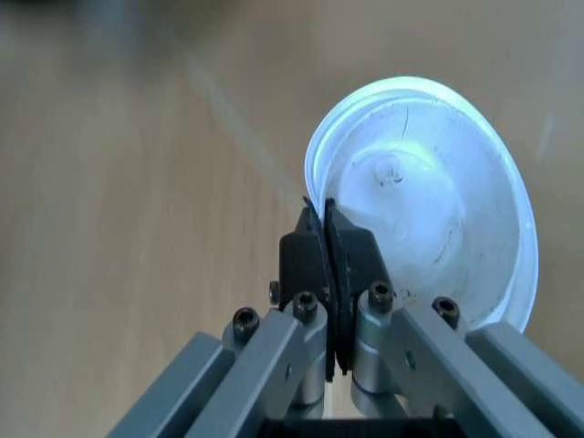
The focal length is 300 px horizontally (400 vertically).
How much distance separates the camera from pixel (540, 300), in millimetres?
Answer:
Its depth is about 140 mm.
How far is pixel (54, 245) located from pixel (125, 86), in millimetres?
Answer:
Just about 118 mm.
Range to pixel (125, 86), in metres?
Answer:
Pixel (125, 86) sits about 0.26 m away.
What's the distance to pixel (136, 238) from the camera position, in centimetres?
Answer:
Somewhere near 22 cm.
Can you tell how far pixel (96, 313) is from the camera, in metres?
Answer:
Pixel (96, 313) sits about 0.21 m away.
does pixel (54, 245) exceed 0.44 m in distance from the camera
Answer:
nope
